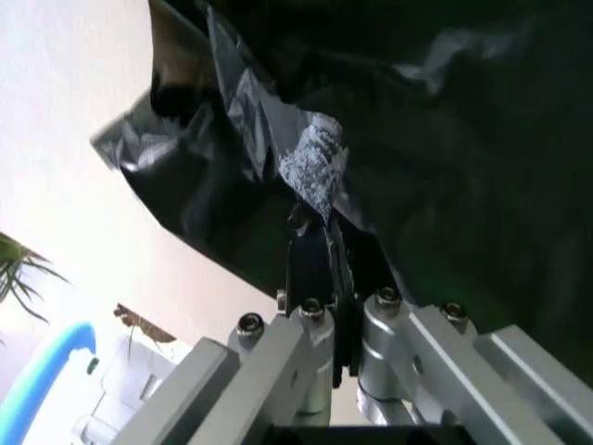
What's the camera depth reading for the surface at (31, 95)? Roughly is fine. 37 centimeters
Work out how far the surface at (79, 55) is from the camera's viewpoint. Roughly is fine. 31 centimeters
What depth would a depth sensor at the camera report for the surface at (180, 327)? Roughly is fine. 59 centimeters
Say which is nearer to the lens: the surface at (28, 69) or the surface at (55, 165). the surface at (28, 69)
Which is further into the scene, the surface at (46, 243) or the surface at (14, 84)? the surface at (46, 243)
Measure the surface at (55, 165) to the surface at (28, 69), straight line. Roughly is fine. 12 centimeters
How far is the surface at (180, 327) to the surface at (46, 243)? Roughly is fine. 29 centimeters
